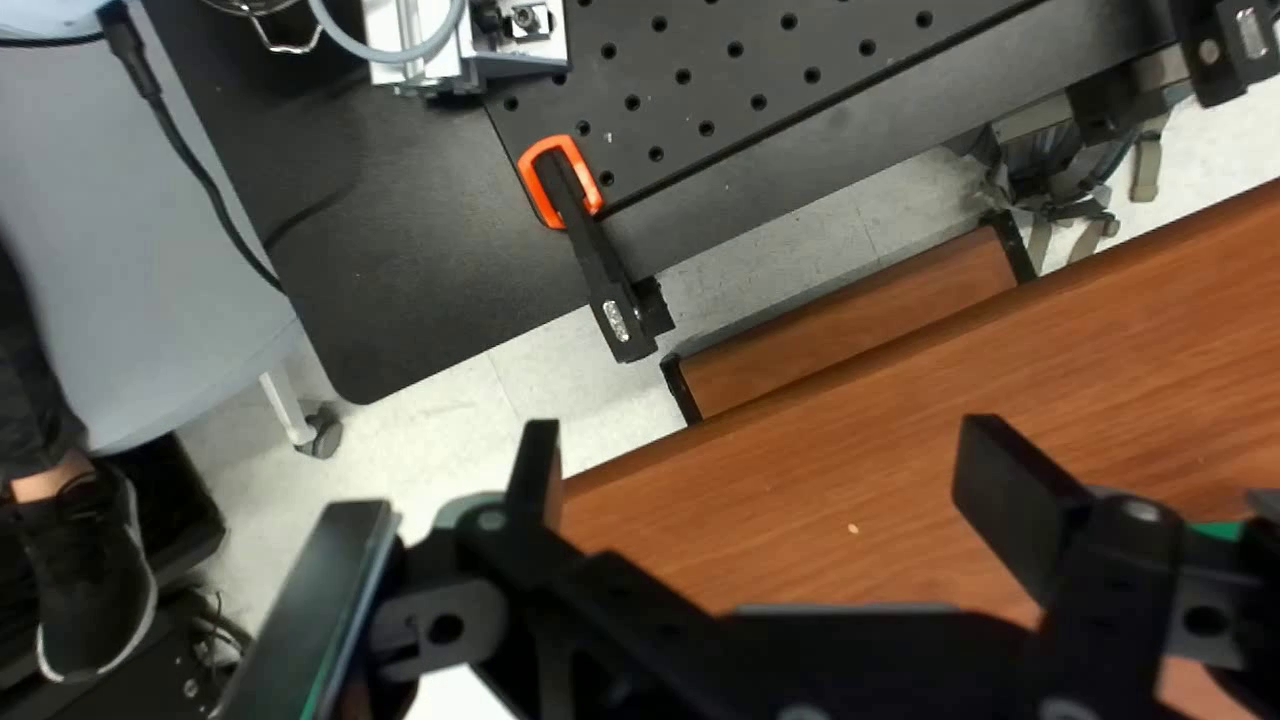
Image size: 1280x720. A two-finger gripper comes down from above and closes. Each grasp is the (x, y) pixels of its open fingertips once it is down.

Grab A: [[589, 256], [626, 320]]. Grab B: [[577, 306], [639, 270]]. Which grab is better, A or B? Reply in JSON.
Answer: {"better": "B", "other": "too_narrow"}

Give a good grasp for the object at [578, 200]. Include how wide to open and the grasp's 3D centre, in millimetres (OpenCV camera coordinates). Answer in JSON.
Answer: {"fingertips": [[563, 268], [627, 235]], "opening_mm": 37, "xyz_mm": [-24, -55, 370]}

